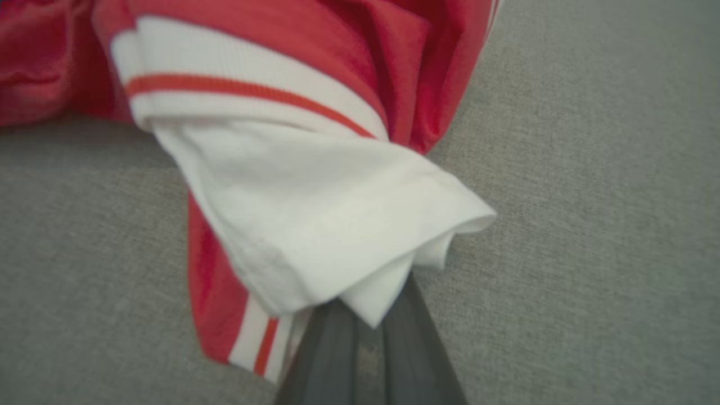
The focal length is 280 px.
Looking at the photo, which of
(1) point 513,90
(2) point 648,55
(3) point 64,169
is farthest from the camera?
(2) point 648,55

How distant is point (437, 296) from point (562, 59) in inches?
5.95

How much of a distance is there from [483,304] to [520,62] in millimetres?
128

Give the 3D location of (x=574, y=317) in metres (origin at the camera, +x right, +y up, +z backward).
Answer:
(0.070, -0.038, -0.088)

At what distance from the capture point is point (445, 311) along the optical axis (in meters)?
0.088

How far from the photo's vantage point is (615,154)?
0.117 m

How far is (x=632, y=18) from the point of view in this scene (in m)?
0.189

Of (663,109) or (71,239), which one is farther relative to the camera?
(663,109)

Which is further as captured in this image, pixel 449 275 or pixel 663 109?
pixel 663 109

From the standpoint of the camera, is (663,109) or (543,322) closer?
(543,322)

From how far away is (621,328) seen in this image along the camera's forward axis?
87mm

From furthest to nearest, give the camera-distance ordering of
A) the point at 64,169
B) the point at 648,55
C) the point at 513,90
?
the point at 648,55, the point at 513,90, the point at 64,169

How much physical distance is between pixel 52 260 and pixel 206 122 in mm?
83

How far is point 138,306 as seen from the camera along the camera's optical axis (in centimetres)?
8.4

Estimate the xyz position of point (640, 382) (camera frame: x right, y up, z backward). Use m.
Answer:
(0.087, -0.057, -0.080)

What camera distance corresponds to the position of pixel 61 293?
0.276 feet

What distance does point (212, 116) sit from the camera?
0.204 ft

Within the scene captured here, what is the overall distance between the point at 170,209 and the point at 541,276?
13.2 centimetres

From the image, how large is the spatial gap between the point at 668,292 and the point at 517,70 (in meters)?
0.114

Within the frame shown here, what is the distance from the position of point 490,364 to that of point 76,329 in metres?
0.127

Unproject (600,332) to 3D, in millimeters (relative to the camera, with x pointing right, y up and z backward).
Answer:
(78, -43, -86)

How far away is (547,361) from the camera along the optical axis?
0.271 ft

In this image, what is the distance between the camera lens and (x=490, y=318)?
3.44 inches
